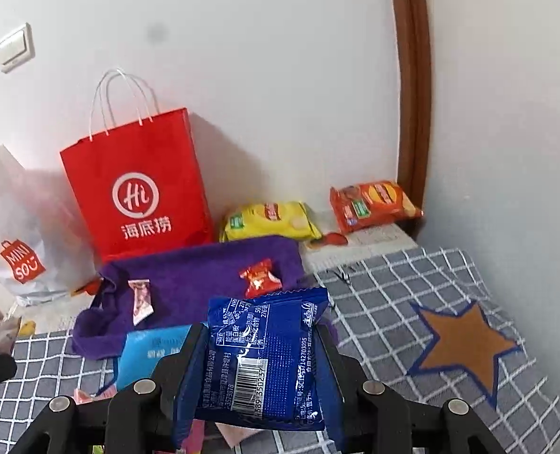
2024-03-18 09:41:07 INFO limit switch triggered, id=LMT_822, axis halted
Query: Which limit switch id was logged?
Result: LMT_822
Query: is the blue snack packet @ (266, 362) further away than 160mm from cam
Result: nope
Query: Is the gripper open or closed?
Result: Closed around a packet.
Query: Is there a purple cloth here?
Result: Yes, there is.
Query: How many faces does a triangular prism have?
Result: A triangular prism has five faces.
Query: I'd like to know the distance between the blue snack packet @ (266, 362) and the brown star @ (467, 343). Report lengths in mm. Just the number.
Result: 350
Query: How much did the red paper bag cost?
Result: I can't tell the bag's price from the photo.
Query: Say which is nearer to the lens: the orange chip bag @ (372, 203) or the brown star @ (467, 343).
Result: brown star
Query: Let me know the depth of the yellow chip bag @ (268, 220). Report lengths in mm. Just the number.
Result: 561
